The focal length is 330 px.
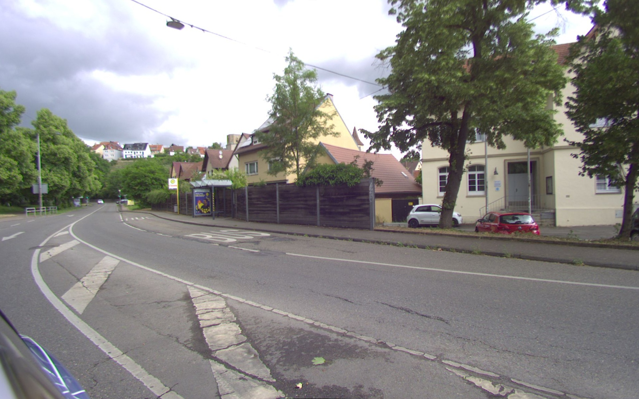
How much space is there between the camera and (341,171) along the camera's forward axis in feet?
46.6

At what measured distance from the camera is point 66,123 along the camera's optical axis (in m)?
59.1

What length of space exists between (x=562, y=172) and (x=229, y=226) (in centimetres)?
1939

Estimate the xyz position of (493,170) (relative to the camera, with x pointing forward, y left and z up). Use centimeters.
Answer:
(2307, -1245, 187)

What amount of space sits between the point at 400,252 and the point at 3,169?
135 feet

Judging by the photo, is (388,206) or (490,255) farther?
(388,206)

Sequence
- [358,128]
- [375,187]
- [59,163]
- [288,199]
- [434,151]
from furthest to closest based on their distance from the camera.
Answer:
1. [59,163]
2. [434,151]
3. [288,199]
4. [358,128]
5. [375,187]

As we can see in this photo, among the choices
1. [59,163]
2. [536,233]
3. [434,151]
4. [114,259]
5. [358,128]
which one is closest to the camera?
[114,259]

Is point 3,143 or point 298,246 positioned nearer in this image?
point 298,246

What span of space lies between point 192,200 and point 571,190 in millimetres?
27564

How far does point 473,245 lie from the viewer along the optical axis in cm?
881

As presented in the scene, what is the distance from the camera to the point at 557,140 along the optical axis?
1353cm

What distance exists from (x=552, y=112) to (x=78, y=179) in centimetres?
6959

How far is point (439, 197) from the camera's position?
2440 cm

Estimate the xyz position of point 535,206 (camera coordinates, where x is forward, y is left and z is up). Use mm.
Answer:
(21961, -14619, -525)

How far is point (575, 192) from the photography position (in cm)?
1929

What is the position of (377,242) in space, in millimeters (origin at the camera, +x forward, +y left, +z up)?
(10578, -1992, -1380)

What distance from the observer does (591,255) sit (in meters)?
7.29

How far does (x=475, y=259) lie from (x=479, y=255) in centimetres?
43

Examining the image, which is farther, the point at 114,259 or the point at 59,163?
the point at 59,163

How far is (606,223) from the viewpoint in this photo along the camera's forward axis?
18675mm

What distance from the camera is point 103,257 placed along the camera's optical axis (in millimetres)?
9419

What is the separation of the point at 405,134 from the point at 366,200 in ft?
13.3
